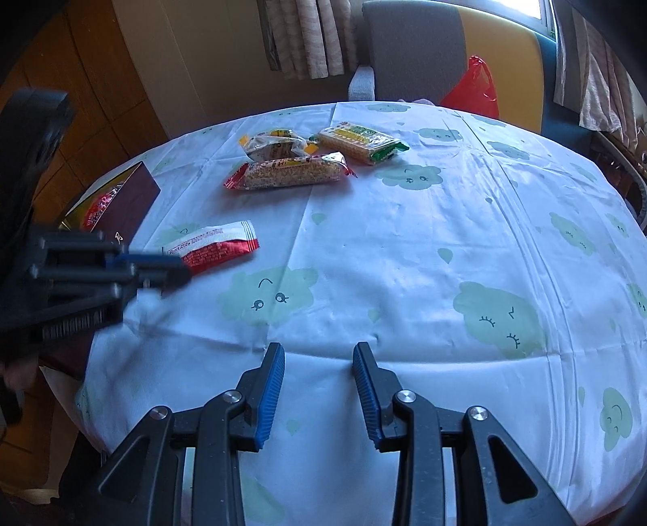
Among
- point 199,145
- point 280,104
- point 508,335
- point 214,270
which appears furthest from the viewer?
point 280,104

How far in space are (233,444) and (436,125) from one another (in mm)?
394

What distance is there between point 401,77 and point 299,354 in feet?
3.391

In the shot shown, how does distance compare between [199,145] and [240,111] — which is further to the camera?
[240,111]

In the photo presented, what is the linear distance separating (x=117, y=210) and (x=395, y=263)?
0.284m

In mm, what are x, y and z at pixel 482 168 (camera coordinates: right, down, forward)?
(177, -122, 204)

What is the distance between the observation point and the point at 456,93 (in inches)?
17.44

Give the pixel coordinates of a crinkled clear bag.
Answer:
(275, 146)

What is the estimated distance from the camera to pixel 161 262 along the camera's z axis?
137 mm

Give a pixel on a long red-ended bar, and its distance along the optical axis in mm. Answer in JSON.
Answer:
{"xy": [289, 174], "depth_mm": 210}

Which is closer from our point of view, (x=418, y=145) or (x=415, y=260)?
(x=415, y=260)

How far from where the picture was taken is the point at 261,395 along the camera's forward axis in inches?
3.11

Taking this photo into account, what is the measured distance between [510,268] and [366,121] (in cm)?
27.6

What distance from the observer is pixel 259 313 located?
150mm

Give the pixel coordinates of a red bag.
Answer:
[473,91]

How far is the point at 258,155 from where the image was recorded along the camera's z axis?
0.237m

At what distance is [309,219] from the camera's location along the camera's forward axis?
0.194m

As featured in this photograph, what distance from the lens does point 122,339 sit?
6.00 inches

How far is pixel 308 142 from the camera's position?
23.5 centimetres

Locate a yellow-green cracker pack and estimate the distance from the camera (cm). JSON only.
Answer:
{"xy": [360, 140], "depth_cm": 22.8}

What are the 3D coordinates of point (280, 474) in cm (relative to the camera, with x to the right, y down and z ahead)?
(-1.8, 9.4, 9.5)
